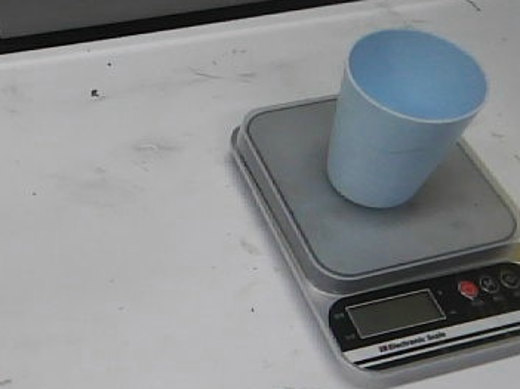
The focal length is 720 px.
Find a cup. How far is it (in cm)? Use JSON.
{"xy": [414, 88], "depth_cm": 42.7}
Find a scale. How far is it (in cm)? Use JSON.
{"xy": [421, 287], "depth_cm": 42.7}
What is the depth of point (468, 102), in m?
0.392
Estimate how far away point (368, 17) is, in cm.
62.5
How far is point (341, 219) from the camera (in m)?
0.435
